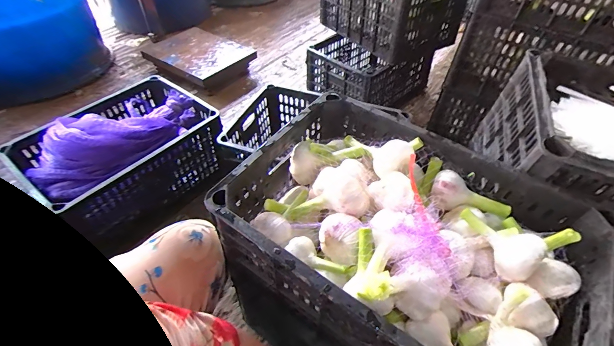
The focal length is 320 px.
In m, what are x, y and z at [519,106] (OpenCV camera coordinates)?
(0.364, -0.114, 0.551)

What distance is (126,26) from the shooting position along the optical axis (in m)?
1.761

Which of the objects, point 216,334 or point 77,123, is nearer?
point 216,334

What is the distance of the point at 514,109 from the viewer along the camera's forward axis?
22.27 inches

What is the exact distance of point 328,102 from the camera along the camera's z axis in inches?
20.93

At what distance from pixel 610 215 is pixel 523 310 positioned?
16.9 centimetres

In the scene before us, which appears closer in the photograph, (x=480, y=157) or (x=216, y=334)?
(x=216, y=334)

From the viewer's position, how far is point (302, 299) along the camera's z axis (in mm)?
433

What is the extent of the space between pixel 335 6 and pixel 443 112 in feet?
1.846

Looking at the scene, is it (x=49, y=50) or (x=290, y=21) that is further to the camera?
(x=290, y=21)

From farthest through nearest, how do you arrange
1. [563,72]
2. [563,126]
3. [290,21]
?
[290,21]
[563,72]
[563,126]

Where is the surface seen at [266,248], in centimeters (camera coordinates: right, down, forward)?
(-4.5, 8.4, 35.8)

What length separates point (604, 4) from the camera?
0.680 metres

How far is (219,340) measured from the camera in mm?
335

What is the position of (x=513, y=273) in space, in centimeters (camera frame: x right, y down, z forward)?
(23.3, 11.3, 36.3)

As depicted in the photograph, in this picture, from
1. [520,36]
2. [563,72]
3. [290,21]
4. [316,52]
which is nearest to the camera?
[563,72]

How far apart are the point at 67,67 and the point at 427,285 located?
4.842ft

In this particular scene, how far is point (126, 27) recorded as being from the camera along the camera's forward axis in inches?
69.54

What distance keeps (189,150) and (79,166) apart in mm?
244

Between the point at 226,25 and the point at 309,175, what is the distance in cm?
152.3

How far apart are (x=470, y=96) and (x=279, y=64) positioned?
0.836m

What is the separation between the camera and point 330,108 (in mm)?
534

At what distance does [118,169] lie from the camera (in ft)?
2.486
